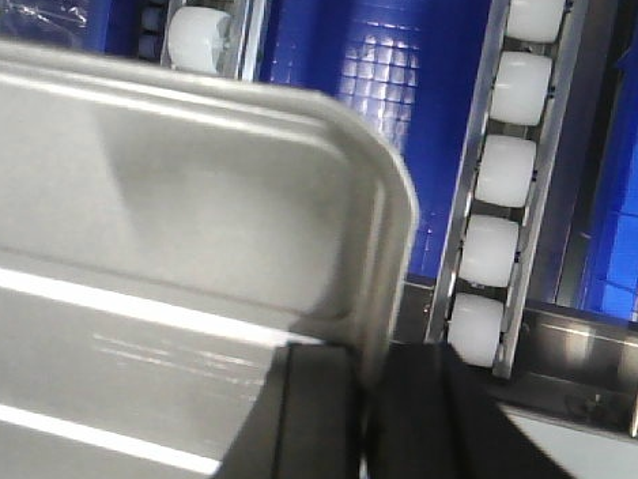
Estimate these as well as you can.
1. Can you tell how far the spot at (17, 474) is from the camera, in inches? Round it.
7in
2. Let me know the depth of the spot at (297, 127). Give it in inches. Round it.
5in
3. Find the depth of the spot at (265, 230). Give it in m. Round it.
0.14m
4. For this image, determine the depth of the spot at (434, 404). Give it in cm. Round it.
10cm
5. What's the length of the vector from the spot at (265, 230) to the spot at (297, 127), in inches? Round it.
1in
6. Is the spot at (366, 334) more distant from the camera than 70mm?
yep
